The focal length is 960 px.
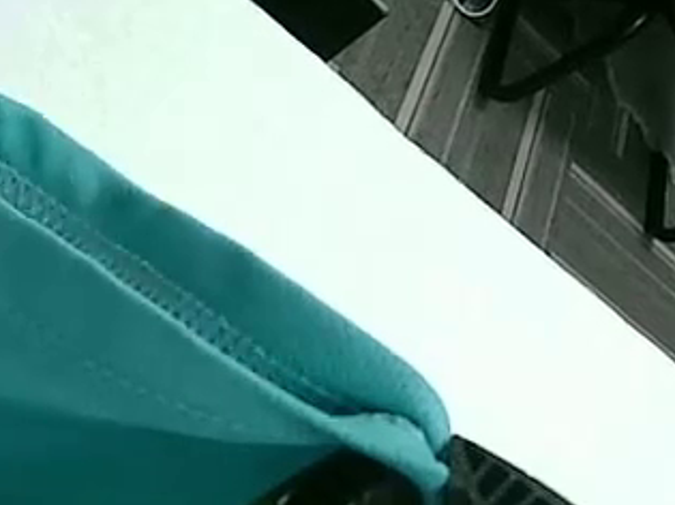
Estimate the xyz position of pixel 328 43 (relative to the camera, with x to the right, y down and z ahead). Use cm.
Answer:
(-0.7, -22.5, 107.5)

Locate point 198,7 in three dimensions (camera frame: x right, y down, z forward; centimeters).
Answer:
(-5.0, -9.0, 37.5)

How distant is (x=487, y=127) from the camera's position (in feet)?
5.525

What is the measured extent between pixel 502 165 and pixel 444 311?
1.314 m

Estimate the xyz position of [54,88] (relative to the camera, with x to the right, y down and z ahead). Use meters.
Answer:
(-0.087, -0.051, 0.326)

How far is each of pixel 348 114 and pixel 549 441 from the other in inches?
6.14

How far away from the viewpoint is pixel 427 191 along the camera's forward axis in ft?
1.326

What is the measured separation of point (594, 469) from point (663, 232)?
153.0 centimetres

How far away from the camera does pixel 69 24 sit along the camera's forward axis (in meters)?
0.340

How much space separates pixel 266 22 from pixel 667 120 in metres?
1.769

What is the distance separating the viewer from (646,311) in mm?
1729

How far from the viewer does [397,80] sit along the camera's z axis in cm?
160.1

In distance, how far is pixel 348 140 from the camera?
39.0 cm

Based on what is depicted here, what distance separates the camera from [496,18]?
6.010ft

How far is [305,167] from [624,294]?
1448mm

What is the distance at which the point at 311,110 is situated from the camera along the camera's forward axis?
0.385 m

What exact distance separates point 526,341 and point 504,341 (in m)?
0.013

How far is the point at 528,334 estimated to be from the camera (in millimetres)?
403
